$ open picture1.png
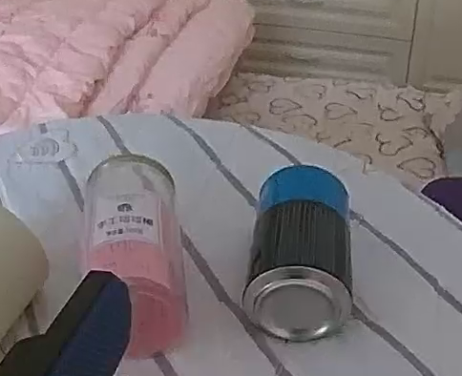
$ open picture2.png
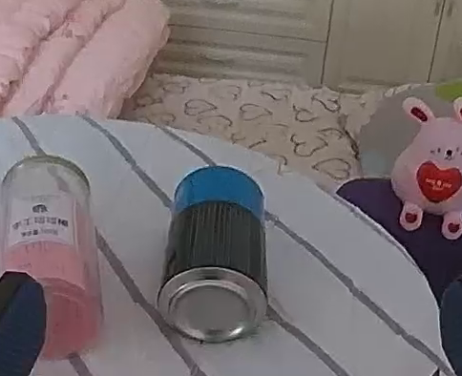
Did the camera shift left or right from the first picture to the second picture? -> right
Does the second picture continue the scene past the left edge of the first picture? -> no
